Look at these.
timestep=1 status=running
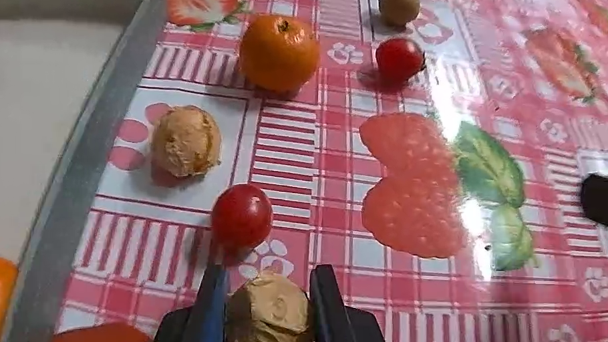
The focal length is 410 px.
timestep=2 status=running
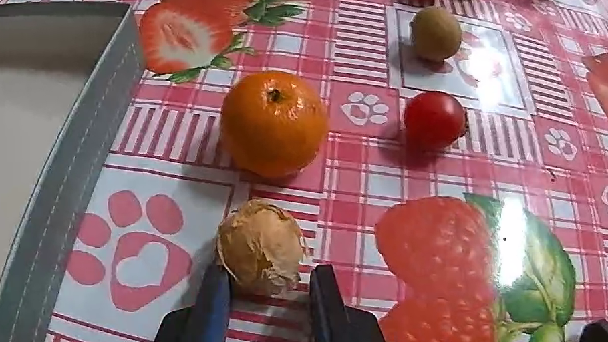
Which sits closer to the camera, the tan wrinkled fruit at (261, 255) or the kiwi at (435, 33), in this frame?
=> the tan wrinkled fruit
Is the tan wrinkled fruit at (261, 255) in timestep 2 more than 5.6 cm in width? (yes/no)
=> no
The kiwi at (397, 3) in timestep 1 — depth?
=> 22.1 cm
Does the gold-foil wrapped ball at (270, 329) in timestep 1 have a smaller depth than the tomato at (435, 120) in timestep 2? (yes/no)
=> yes
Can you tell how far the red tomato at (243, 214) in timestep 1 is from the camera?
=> 13.5 cm
